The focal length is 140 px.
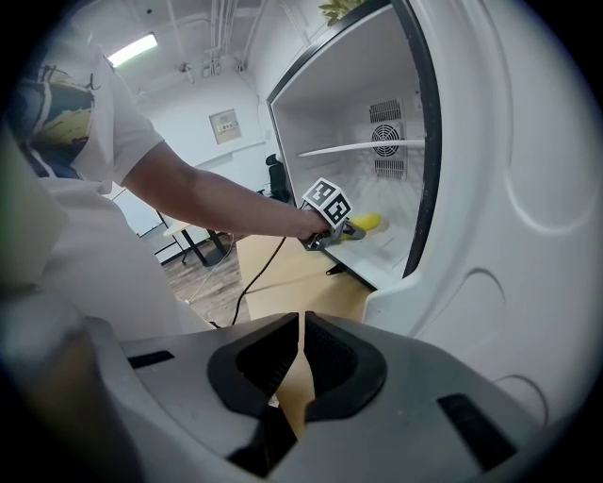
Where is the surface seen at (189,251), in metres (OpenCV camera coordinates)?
(-2.308, 0.206, 2.470)

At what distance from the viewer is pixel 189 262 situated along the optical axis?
7.025 ft

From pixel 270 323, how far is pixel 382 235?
40.1 cm

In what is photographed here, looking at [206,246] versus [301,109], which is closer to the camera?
[301,109]

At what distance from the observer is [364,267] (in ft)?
1.034

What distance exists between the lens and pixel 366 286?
32.9 cm

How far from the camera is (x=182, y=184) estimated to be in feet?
0.573

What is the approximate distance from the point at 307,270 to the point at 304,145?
370 mm

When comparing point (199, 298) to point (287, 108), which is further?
point (199, 298)

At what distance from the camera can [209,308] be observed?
1.278m

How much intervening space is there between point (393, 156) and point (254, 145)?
2758 mm

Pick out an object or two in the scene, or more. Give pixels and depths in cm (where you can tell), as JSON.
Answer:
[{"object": "corn", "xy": [366, 224], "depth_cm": 39.5}, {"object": "fridge door", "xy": [509, 190]}]

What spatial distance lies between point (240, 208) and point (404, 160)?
1.258 feet

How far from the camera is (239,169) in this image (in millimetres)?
2350

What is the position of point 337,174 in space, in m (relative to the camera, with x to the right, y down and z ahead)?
(0.121, -0.232, 0.458)

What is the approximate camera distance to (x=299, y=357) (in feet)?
0.763

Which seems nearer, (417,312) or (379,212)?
(417,312)

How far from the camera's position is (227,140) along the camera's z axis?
202.5cm
